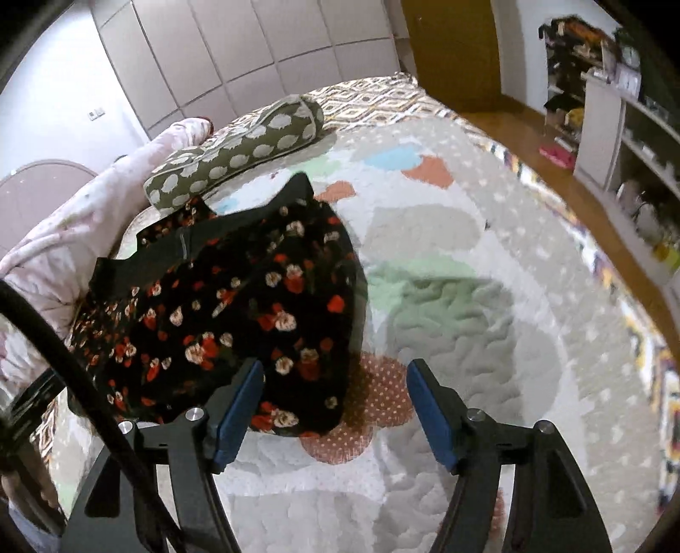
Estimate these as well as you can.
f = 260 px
Operator: closer one? the surface at x=145, y=468 / the surface at x=257, y=473
A) the surface at x=257, y=473
B) the surface at x=145, y=468
Robot: B) the surface at x=145, y=468
Operator: Identify whichever of the surface at x=505, y=134 and the surface at x=489, y=238 lies farther from the camera.
A) the surface at x=505, y=134
B) the surface at x=489, y=238
Robot: A) the surface at x=505, y=134
Operator: Depth order question: does the surface at x=307, y=495 come after the surface at x=383, y=336 going away from the camera?
A) No
B) Yes
Robot: A) No
Operator: From where this photo was taken, how far away is the surface at x=459, y=206?
A) 26.1 cm
B) 51.7 cm
Robot: A) 26.1 cm
